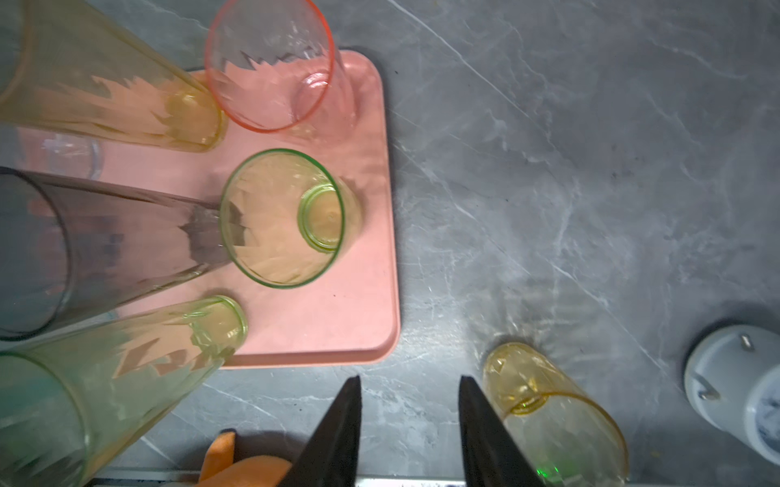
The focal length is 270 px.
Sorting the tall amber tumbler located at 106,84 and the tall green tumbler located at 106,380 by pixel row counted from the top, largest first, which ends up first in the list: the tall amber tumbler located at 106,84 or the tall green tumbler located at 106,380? the tall green tumbler
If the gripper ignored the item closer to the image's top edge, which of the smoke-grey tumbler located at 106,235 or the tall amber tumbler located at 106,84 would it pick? the smoke-grey tumbler
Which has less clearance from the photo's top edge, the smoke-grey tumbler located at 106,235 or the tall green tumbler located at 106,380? the smoke-grey tumbler
